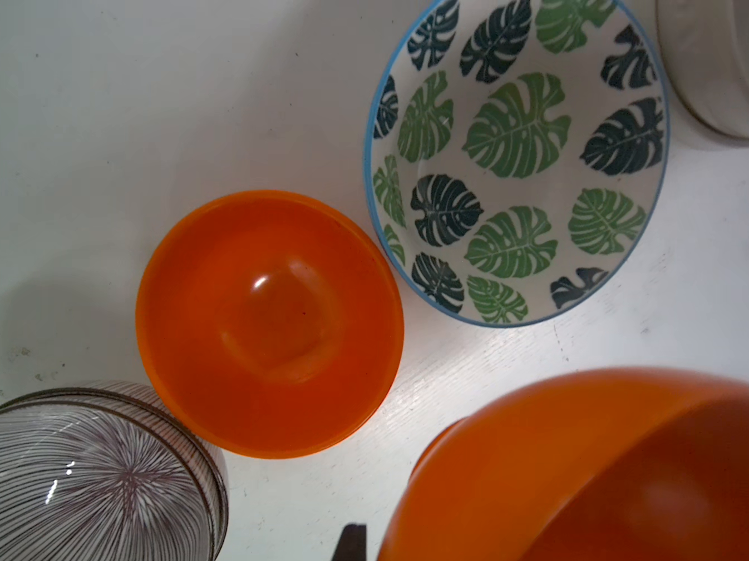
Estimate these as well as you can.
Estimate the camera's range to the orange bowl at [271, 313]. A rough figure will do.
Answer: about 8 inches
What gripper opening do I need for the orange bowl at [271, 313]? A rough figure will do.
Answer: about 4 inches
